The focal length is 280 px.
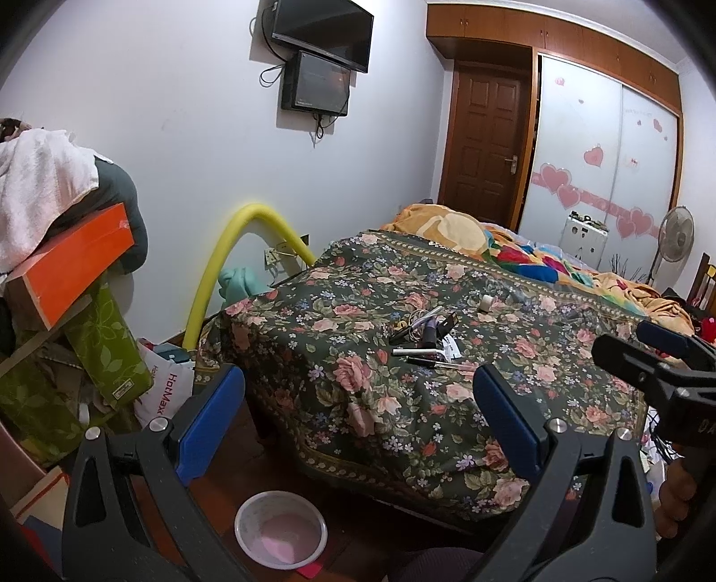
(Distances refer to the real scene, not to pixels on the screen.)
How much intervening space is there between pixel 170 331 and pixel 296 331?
831mm

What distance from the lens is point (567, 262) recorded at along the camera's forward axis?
1075 millimetres

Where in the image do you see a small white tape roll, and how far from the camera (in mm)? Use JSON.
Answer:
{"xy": [486, 303], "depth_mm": 600}

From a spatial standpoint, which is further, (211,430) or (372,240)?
(372,240)

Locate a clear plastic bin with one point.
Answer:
[281,531]

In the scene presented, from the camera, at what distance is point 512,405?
0.269 feet

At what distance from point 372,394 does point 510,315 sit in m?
0.419

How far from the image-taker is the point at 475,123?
7.869 ft

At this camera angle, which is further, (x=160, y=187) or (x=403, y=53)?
(x=403, y=53)

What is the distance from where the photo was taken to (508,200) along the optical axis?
2520mm

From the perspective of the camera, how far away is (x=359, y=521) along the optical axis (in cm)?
53.8

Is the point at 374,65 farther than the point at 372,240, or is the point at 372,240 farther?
the point at 374,65

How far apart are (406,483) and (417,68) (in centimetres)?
268.2

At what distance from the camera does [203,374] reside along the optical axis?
0.473 metres

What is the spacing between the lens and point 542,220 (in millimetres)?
1869

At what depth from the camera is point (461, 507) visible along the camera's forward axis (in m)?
0.299

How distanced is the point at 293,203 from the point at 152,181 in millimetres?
738

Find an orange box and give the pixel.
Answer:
(72, 264)

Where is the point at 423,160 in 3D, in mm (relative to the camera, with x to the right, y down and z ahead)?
(655, -1291, 2517)

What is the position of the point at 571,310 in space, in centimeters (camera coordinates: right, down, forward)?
(56.6, 5.7, 56.9)
